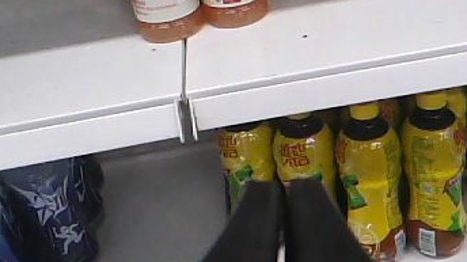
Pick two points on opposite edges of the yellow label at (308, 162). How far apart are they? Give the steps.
Physical size: about 6.1 cm
Edge pixels: (275, 165), (332, 161)
Size in pixels = sqrt((332 - 275)^2 + (165 - 161)^2) = 57 px
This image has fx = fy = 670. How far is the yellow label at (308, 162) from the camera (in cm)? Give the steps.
Depth = focal length * physical size / size in pixels = 670 * 6.1 / 57 = 71.7 cm
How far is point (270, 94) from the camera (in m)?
0.555
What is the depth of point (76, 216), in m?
0.792
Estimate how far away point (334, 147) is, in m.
0.711
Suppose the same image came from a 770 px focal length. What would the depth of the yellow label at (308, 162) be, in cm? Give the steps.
Depth = focal length * physical size / size in pixels = 770 * 6.1 / 57 = 82.4 cm
